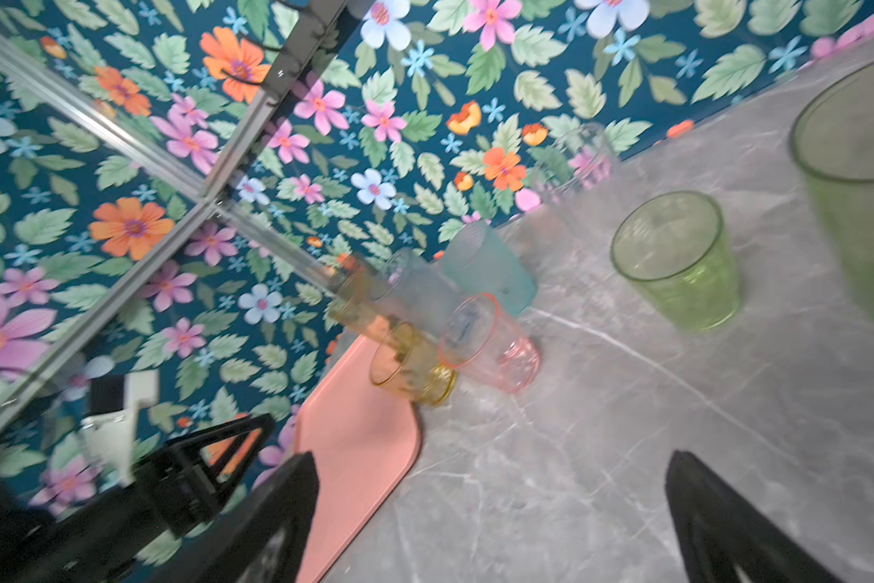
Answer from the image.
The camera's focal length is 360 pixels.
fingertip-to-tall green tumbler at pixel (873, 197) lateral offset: Right 17.3 centimetres.
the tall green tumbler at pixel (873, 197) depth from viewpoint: 16.0 centimetres.
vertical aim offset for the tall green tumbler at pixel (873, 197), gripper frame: Up 4.1 centimetres.
